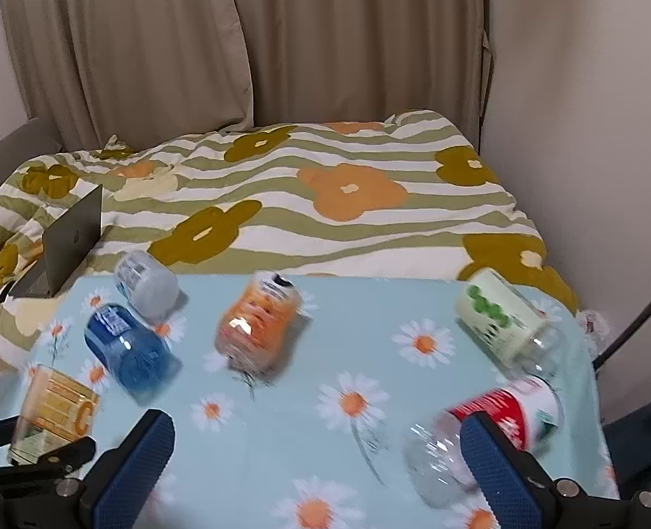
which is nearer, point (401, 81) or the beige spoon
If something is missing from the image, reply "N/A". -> N/A
depth from camera for the flowered cover located at (314, 206)
I need it in inches. If something is missing from the image, reply "N/A". -> 33.1 in
depth from camera for point (167, 441)
I need it in inches. -> 3.7 in
Where in the image do you see a laptop, and how far from the camera (in inches)? If something is missing from the image, reply "N/A". -> (70, 242), 29.0 in
